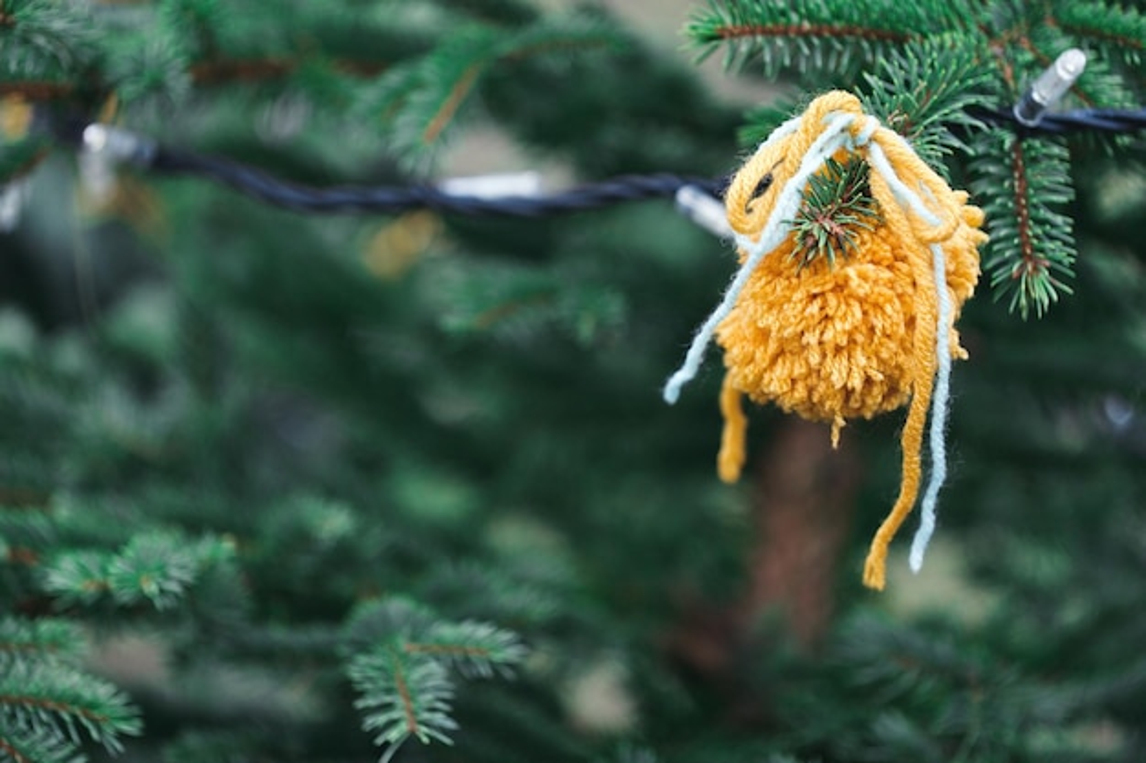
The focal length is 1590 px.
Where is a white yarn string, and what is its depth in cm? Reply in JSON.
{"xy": [760, 246], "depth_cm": 40.0}
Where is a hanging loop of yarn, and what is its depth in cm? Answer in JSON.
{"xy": [844, 300], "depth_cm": 39.9}
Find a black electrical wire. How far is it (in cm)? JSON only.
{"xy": [421, 191], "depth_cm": 53.4}
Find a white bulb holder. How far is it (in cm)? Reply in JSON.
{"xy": [1049, 86], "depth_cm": 42.1}
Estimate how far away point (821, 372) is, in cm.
40.1
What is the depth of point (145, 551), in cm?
46.4
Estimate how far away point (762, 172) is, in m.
0.40
